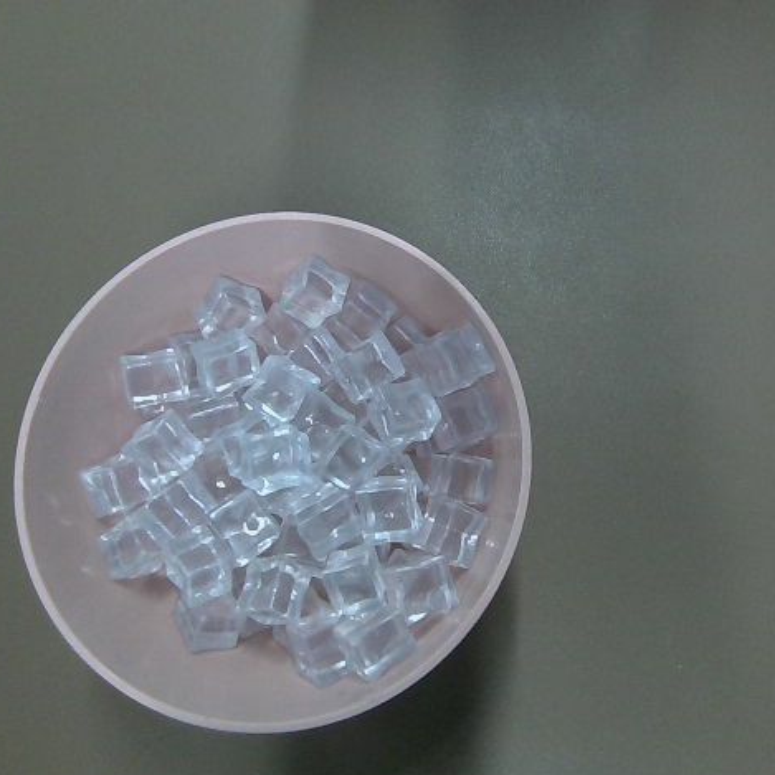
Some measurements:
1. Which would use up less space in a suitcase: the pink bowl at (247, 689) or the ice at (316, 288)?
the ice
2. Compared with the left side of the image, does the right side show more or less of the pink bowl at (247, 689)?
less
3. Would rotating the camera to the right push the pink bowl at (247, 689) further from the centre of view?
yes
